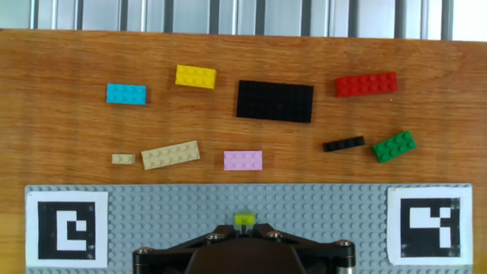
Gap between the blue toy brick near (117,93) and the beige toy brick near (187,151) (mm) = 39
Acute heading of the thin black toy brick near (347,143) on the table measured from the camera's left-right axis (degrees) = 11
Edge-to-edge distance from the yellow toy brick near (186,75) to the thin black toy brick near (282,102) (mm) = 20
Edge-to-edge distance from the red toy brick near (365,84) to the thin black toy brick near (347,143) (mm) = 34
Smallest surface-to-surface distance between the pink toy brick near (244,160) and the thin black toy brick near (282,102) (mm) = 28
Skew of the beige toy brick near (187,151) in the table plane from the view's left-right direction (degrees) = 12
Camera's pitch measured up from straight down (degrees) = 2
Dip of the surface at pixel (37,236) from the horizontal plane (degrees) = 0
